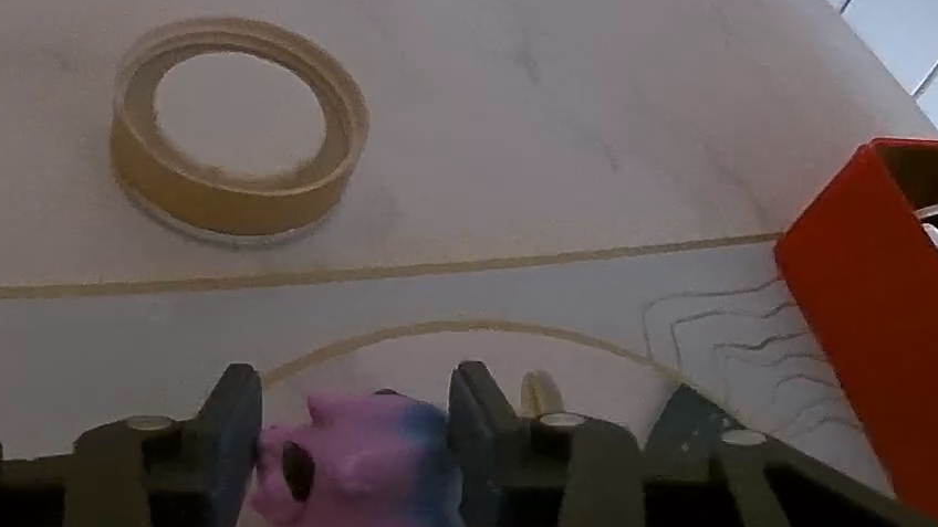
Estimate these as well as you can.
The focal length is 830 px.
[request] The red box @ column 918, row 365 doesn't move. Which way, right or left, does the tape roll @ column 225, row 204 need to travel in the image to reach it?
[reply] right
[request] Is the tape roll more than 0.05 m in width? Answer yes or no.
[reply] yes
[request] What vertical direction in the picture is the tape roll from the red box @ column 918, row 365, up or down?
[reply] up
